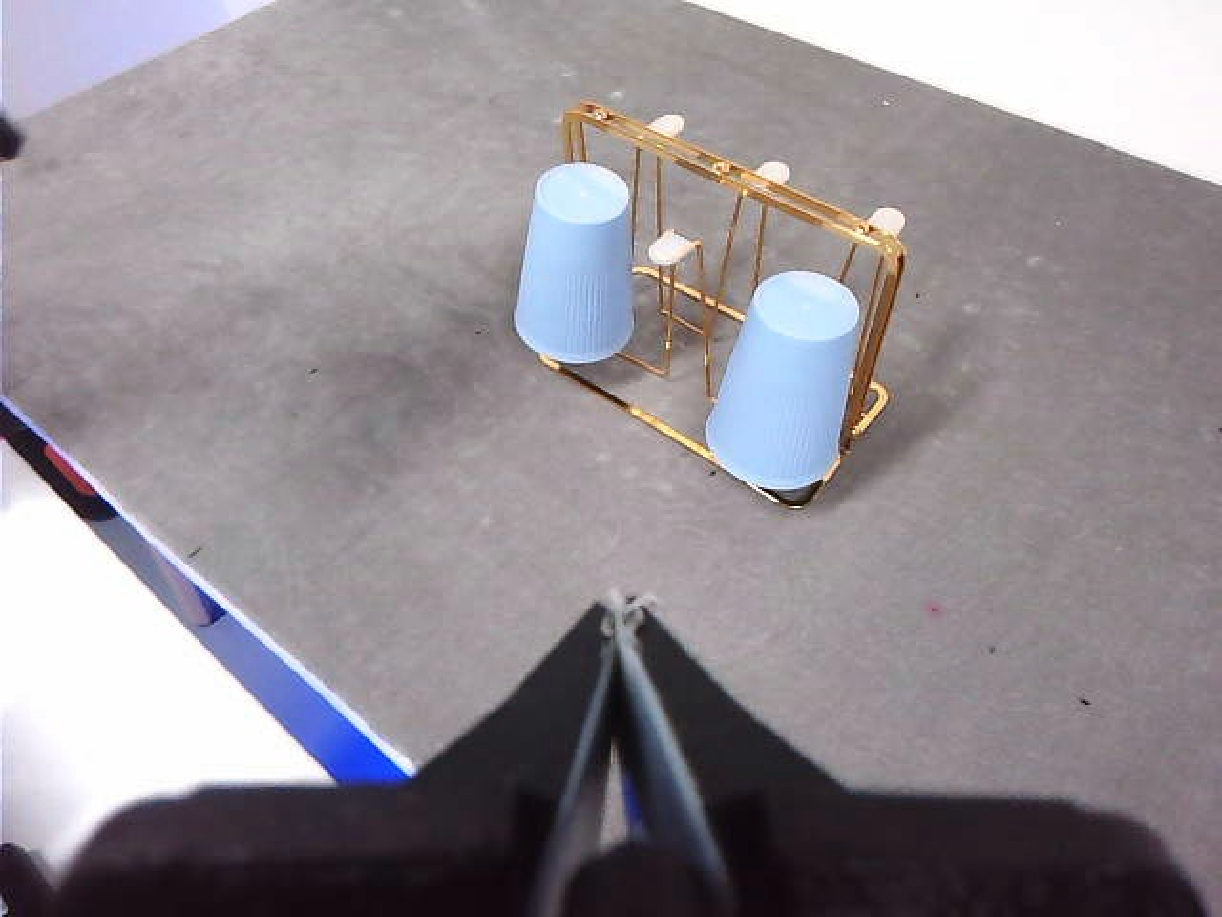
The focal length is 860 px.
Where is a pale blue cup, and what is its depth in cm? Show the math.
Position in the image: (575, 295)
Edges: (573, 163), (573, 362)
Span in pixels = 362 - 163 = 199 px
Real span ≈ 11.8 cm
Depth = focal length × real span / span in pixels = 860 × 11.8 / 199 = 51.0 cm
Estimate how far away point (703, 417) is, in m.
0.592
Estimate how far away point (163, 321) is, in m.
0.647
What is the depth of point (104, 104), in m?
0.821
